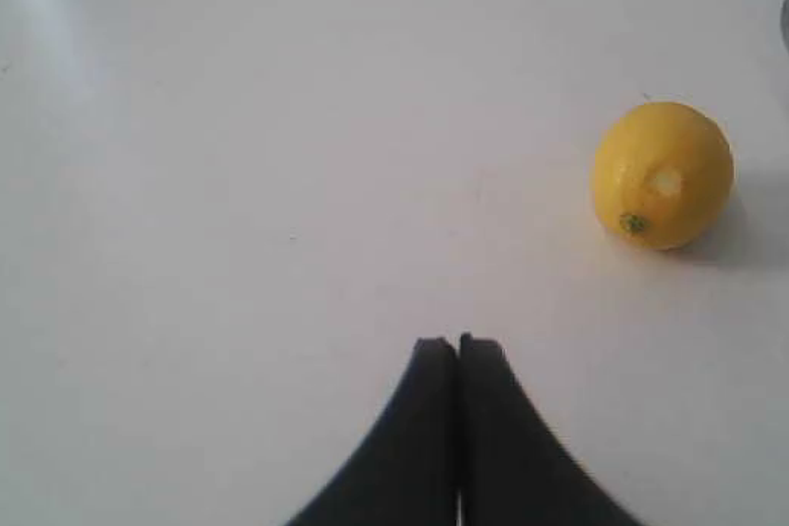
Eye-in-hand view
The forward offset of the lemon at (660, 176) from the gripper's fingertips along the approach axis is 0.169 m.
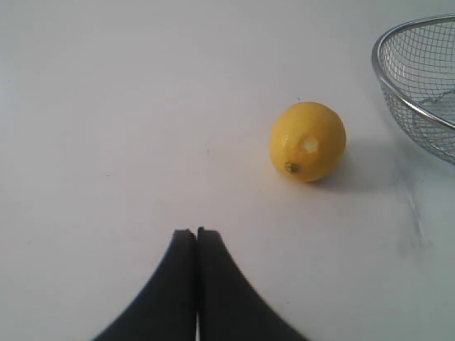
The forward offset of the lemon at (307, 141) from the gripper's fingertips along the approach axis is 0.169 m.
